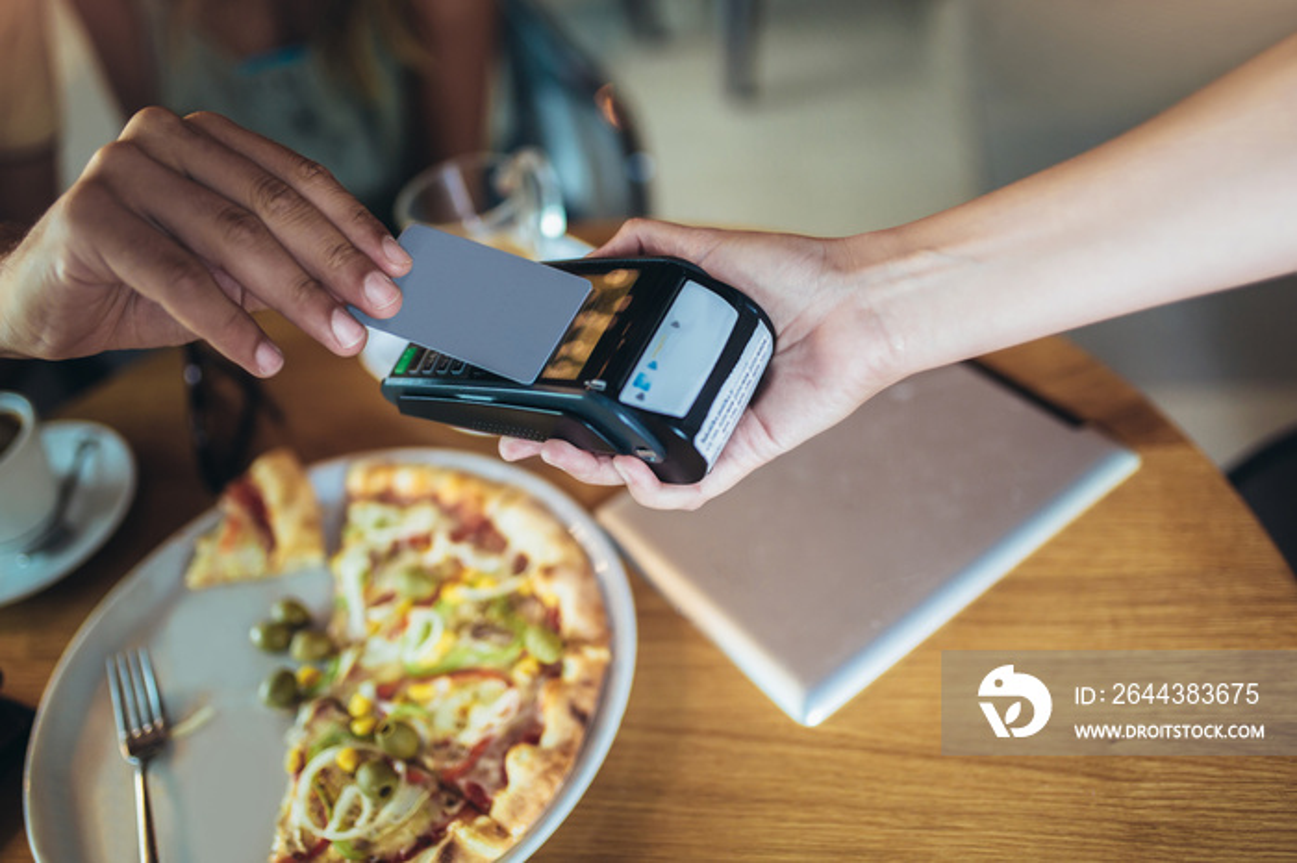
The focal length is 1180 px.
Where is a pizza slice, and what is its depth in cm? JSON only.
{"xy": [262, 525], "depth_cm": 67.0}
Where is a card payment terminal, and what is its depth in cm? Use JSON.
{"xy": [616, 369], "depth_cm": 51.9}
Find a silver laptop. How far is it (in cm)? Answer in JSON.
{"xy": [871, 532], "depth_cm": 61.8}
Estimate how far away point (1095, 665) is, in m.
0.570
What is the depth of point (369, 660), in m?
0.631
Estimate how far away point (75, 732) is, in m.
0.601
